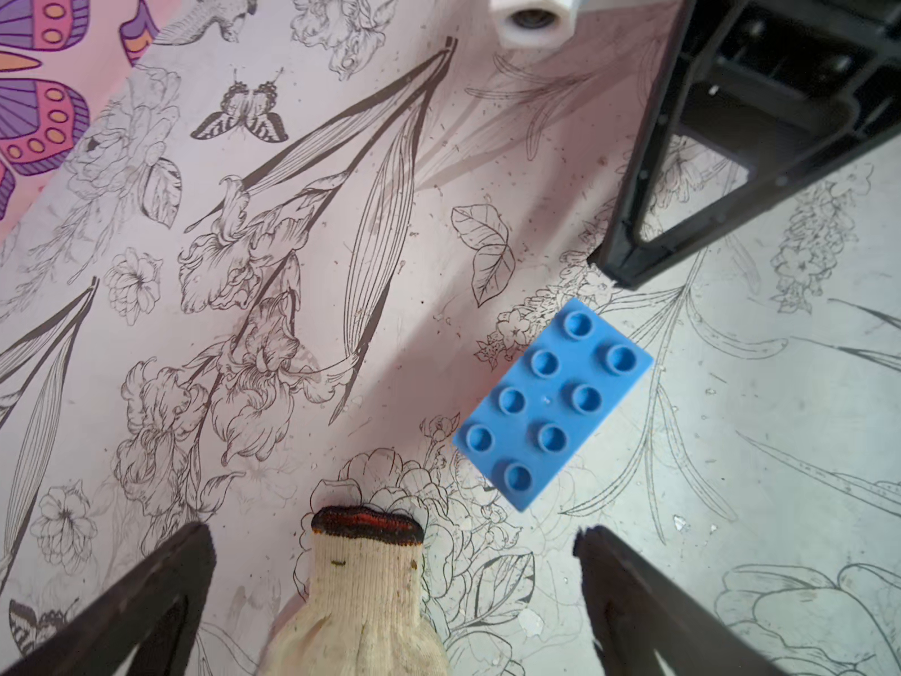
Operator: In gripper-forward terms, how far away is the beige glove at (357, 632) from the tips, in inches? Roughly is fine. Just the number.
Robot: 2
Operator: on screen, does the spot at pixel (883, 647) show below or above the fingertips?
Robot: Below.
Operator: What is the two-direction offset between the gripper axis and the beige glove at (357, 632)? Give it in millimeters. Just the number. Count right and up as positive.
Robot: -23, -147
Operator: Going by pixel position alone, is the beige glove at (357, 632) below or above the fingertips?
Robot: Below.
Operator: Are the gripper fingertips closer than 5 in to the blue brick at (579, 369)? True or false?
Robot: True.
